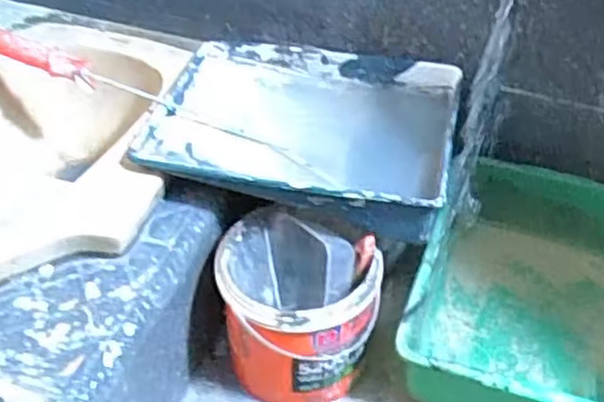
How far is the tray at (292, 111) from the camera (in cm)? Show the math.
Endpoints: (149, 117), (443, 202)
Actual size ≈ 38.5 cm
Size in pixels = √((443 - 149)² + (202 - 117)²) = 306 px
Focal length ≈ 710 px
Distance = focal length × actual size / size in pixels = 710 × 38.5 / 306 = 89.3 cm
